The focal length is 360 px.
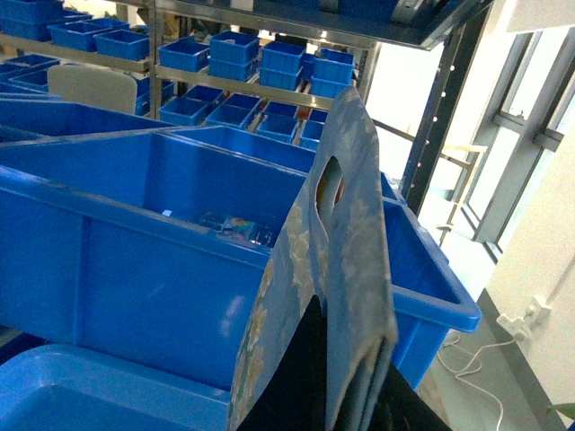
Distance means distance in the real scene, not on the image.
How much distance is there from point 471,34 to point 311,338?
0.739 m

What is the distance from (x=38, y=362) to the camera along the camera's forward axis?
32.3 centimetres

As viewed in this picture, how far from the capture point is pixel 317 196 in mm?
126

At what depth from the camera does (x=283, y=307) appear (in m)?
0.127

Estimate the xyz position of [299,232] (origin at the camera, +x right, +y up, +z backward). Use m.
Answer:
(0.002, -0.003, -0.134)

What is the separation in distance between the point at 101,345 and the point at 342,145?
0.335 metres

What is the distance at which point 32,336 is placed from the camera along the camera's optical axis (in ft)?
1.258

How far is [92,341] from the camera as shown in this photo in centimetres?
34.2

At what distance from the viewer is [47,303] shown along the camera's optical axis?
33.5 cm

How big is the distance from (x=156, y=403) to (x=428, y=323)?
247mm

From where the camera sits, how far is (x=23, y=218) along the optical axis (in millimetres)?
304

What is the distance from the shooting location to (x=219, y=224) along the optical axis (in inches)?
25.16

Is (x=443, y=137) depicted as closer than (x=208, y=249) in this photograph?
No

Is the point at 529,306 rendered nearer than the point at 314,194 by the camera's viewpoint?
No

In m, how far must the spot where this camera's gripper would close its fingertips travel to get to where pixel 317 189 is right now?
0.044

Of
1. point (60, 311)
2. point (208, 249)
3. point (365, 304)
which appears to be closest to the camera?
point (365, 304)

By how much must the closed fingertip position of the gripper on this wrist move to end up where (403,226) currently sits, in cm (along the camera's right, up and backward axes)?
(15.5, 2.0, -44.1)

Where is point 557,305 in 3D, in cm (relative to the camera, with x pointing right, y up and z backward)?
(100.1, -30.7, -137.3)

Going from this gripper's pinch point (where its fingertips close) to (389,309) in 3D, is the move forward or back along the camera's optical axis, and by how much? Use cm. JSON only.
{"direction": "back", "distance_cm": 3.7}

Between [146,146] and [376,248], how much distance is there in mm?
638

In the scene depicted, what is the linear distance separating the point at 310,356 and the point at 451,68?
0.727 meters

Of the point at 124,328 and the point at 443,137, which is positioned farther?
the point at 443,137

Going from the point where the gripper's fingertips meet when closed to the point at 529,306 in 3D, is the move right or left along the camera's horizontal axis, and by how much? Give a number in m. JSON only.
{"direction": "right", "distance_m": 0.960}

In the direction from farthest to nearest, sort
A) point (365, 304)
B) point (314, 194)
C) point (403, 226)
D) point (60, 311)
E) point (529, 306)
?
point (529, 306), point (403, 226), point (60, 311), point (314, 194), point (365, 304)

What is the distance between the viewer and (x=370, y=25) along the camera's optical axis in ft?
2.529

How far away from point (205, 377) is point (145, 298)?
0.302 feet

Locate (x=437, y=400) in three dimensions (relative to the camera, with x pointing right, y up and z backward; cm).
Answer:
(17.0, -21.0, -43.0)
